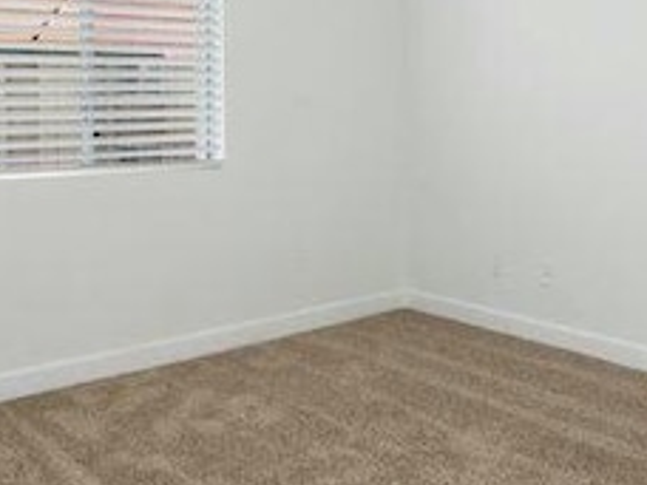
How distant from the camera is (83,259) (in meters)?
4.19

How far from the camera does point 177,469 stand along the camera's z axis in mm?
3258

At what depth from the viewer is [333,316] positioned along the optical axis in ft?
16.3

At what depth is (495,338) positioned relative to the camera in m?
4.56

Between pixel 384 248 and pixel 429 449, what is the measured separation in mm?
2024

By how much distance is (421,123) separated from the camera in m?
5.03

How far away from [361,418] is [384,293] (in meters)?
1.64

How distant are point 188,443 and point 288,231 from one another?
5.03ft

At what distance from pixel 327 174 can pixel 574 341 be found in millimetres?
1557

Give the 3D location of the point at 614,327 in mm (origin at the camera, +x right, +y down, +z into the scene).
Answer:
(1350, 396, 4100)

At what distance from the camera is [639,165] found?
12.7 ft

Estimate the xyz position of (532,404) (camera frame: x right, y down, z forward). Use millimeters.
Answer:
(845, 641, 3636)

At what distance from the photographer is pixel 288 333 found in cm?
481

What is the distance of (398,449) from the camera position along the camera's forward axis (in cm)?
329

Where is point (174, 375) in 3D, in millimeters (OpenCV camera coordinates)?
(-612, 559, 4254)

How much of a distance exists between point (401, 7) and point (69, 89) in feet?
6.13

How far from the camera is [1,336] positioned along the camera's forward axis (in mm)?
4034

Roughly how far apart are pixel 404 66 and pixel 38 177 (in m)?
2.04
